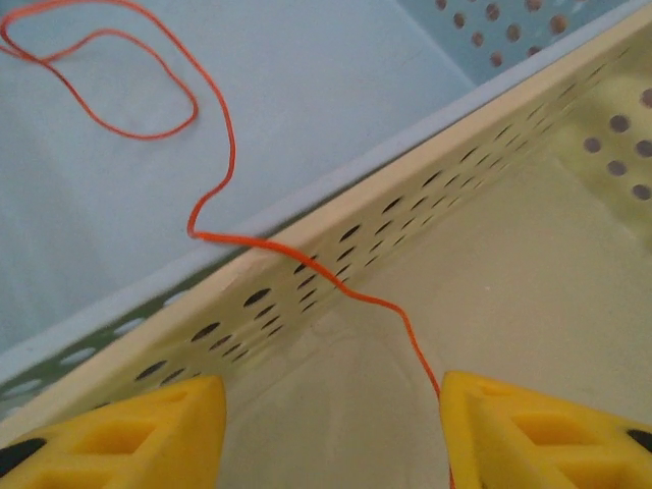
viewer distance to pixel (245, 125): 0.194 m
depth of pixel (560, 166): 0.195 m
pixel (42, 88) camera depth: 0.192 m
